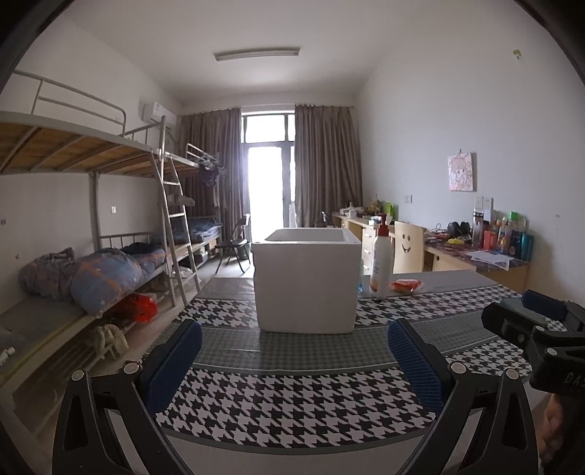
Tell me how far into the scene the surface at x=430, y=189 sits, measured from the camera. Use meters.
roughly 1.78 m
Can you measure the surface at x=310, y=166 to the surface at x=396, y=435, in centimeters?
roughly 394 cm
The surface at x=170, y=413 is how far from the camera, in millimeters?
roughly 186 mm
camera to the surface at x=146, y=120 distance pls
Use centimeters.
roughly 234 cm
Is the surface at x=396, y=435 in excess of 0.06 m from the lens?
yes
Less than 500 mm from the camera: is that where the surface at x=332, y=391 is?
yes
